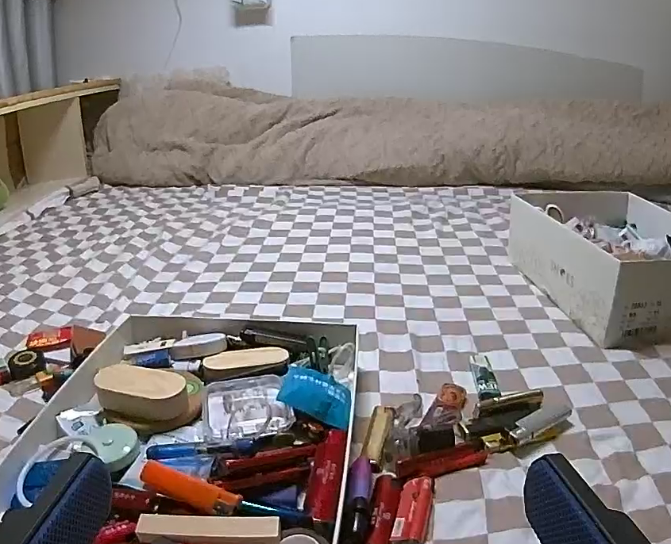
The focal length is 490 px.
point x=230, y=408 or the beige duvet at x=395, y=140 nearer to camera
point x=230, y=408
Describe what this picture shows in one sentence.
Two white boxes of assorted small items sit on a brown-and-white chequered sheet, with more items scattered beside the nearer box and a rumpled beige-brown duvet along the wall behind.
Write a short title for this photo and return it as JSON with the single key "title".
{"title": "Boxes of Small Items on a Chequered Bed"}
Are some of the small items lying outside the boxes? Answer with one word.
Yes
